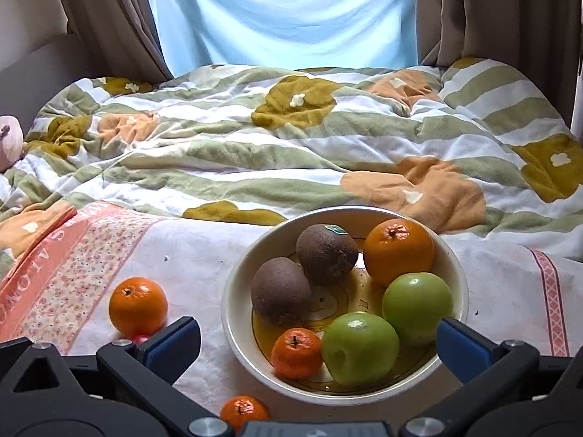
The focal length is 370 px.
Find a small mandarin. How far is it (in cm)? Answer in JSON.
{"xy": [296, 352], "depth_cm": 24.8}
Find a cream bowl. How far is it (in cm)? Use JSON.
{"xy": [236, 324], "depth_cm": 27.9}
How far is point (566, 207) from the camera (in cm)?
56.7
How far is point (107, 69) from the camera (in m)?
1.392
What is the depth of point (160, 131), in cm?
100.6
